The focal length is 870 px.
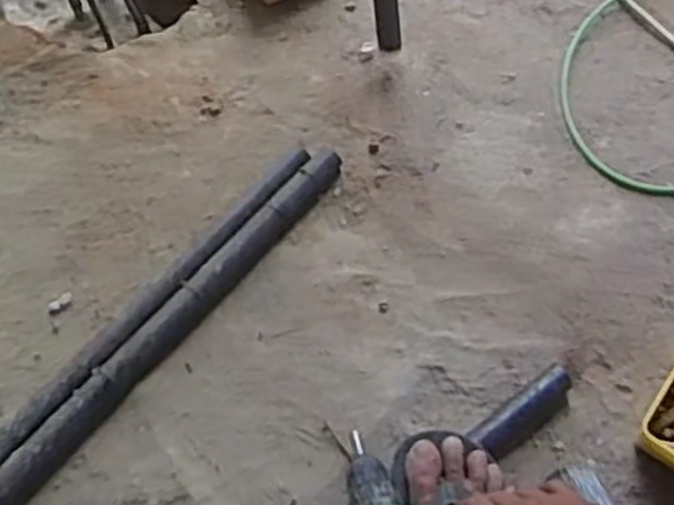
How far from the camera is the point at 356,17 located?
109.7cm

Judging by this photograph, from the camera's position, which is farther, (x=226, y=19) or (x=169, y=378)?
(x=226, y=19)

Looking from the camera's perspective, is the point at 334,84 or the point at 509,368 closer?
the point at 509,368

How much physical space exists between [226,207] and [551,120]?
39.3 cm

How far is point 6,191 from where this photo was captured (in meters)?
1.034

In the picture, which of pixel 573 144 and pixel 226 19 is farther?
pixel 226 19

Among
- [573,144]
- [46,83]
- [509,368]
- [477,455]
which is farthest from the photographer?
[46,83]

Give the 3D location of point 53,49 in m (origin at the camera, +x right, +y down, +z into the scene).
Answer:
(-0.348, -0.254, 1.114)

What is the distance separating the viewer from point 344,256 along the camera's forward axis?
3.129 feet

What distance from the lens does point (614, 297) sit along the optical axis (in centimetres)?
88.7

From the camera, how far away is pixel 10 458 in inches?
33.93

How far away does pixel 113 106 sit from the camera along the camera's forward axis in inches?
42.31

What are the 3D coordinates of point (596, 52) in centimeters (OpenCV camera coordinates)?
(32.1, -24.9, 103.5)

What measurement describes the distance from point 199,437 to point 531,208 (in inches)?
16.78

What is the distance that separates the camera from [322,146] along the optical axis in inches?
40.02

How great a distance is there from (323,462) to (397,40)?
1.616 ft

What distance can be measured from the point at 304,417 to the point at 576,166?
412 mm

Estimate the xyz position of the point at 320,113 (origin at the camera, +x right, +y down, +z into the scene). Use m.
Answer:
(-0.018, -0.167, 1.039)

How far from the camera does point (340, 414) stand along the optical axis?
2.886ft

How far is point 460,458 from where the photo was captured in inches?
31.07

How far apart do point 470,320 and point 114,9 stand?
0.791 meters

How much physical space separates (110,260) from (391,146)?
13.29 inches

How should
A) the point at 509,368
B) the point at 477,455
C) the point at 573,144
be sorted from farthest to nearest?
the point at 573,144 > the point at 509,368 > the point at 477,455
